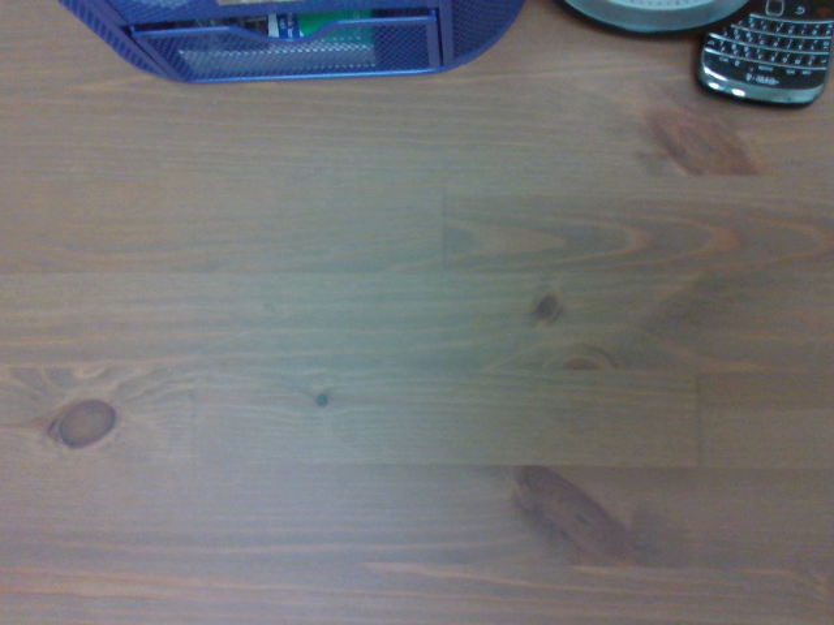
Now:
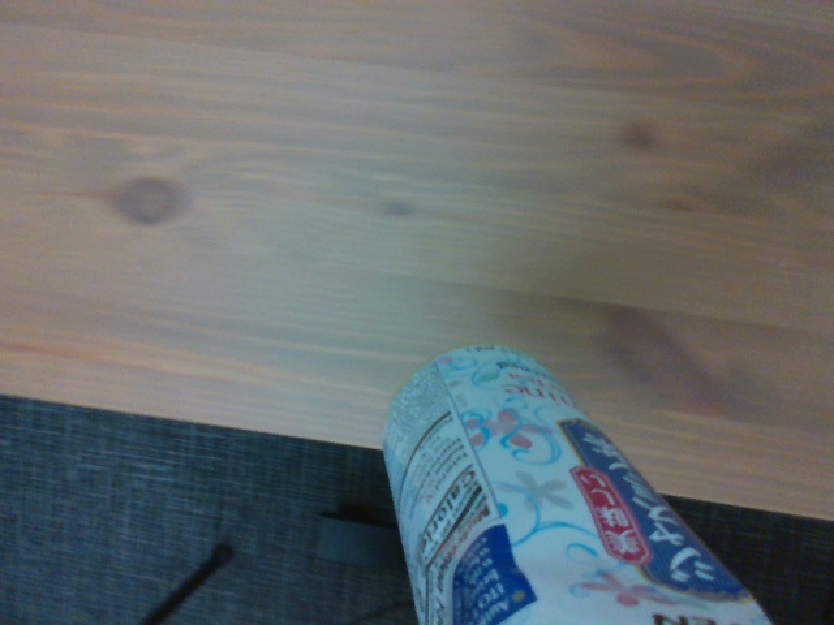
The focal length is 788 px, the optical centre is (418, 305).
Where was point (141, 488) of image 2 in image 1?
out of view
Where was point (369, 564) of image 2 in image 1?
out of view
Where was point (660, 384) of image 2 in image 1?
[571, 540]
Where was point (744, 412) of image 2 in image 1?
[659, 557]
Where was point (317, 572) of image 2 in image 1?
out of view
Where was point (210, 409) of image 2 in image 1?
out of view
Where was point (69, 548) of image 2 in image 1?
out of view
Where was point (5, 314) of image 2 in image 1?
out of view
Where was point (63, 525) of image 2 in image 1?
out of view
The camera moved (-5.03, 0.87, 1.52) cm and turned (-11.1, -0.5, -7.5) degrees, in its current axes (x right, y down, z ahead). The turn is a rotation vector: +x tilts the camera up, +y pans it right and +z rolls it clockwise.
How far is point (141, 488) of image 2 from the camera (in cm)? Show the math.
Same point in image 1: out of view, so can't triangulate
Estimated depth ≈ 116.1 cm
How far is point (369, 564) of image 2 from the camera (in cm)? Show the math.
Same point in image 1: out of view, so can't triangulate
Estimated depth ≈ 114.7 cm
